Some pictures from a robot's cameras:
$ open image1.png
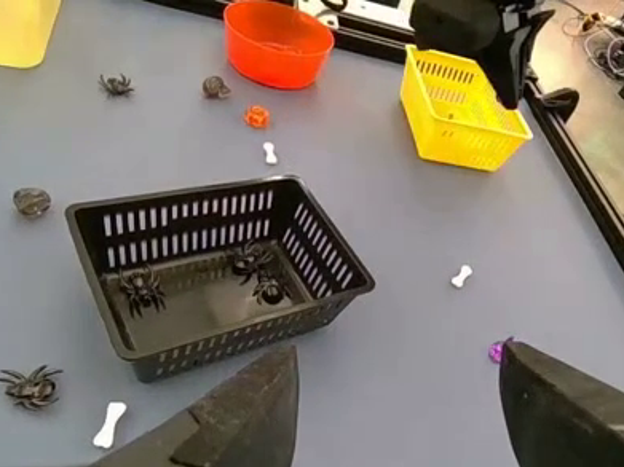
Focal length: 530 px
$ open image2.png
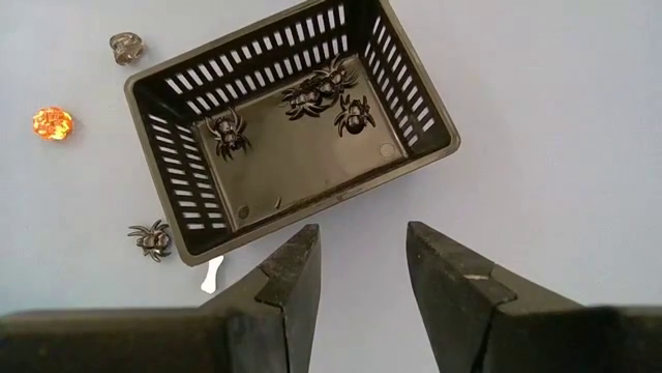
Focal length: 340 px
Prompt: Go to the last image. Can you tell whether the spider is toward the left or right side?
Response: Left

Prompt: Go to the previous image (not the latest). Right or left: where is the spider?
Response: Left

